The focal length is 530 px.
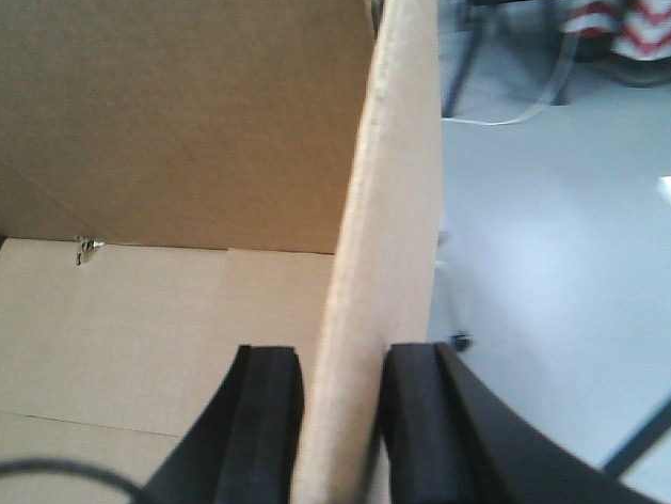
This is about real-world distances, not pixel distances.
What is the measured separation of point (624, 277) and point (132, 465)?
1165 millimetres

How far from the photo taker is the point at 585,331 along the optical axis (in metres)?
1.090

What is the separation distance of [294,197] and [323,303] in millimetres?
153

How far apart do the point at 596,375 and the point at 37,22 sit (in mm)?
1094

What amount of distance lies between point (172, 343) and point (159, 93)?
0.189m

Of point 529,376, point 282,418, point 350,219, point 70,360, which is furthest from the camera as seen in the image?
point 529,376

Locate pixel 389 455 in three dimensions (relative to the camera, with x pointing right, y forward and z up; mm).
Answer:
(10, 101, -38)

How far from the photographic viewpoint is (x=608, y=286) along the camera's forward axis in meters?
1.146

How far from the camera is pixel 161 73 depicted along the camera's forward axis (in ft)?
0.711

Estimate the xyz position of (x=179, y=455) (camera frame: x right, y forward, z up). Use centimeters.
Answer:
(-2.2, 7.7, -2.9)

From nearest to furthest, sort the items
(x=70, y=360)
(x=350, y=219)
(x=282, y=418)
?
(x=282, y=418) < (x=350, y=219) < (x=70, y=360)

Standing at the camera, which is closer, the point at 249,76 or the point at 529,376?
the point at 249,76

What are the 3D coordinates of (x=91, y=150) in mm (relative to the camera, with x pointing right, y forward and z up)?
(-134, 293, 56)

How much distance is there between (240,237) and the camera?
33.7 cm

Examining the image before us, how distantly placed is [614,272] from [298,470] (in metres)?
1.272

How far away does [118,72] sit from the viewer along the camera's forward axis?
21.7 centimetres

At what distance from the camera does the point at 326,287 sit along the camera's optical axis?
436mm

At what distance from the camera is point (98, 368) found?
34.2 cm

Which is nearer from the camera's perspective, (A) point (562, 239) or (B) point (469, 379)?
(B) point (469, 379)

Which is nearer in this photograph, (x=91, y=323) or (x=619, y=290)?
(x=91, y=323)

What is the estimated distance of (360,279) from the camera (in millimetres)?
105

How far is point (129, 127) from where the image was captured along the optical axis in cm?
22.5

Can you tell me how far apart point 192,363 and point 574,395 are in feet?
2.940
